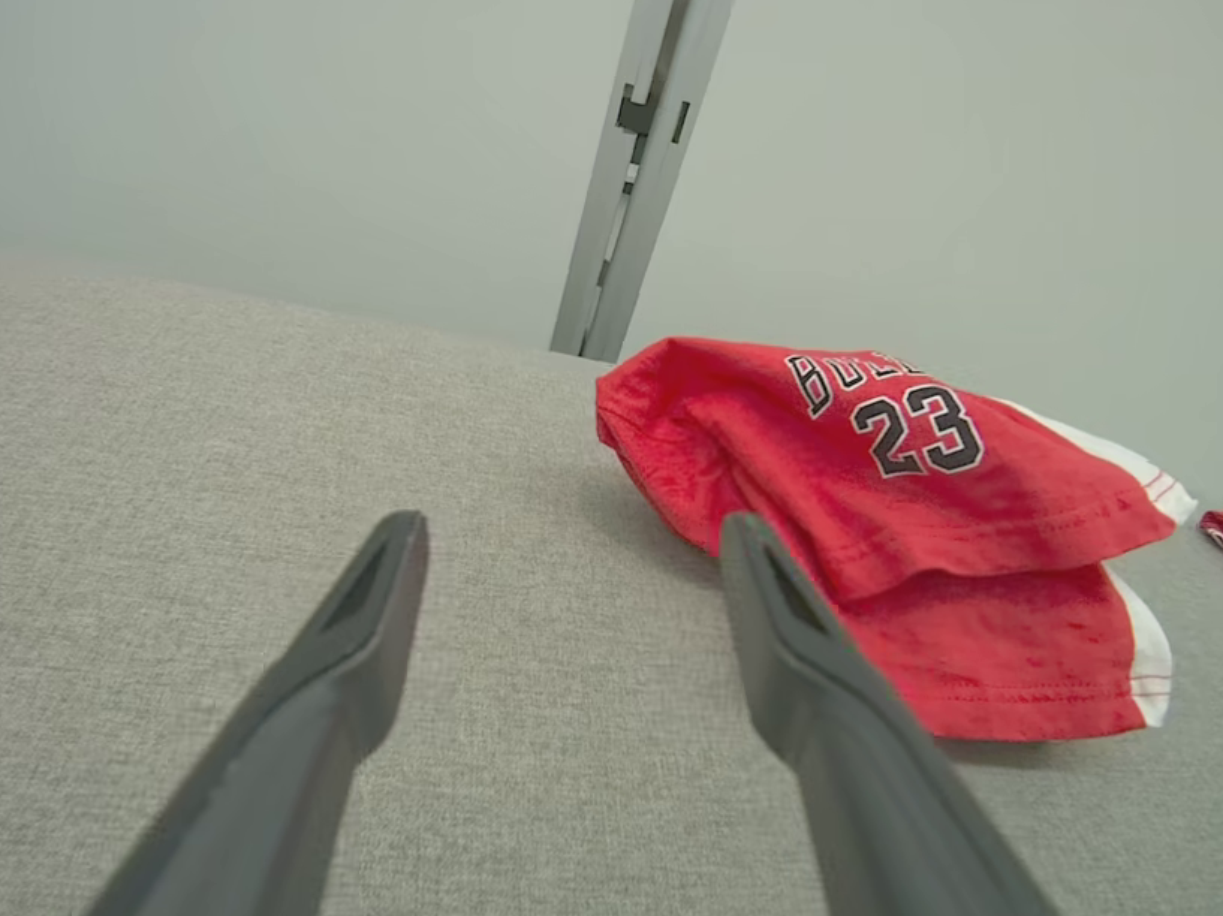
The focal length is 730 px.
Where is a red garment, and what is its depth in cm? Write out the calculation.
Pixel: (946, 503)
Edge pixels: (598, 426), (1165, 641)
Size in pixels = √((1165 − 598)² + (641 − 426)²) = 606 px
True size ≈ 20.7 cm
Distance from the camera = focal length × true size / size in pixels = 730 × 20.7 / 606 = 24.9 cm
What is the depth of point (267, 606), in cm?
22.7
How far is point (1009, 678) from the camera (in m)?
0.237
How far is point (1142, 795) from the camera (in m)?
0.250
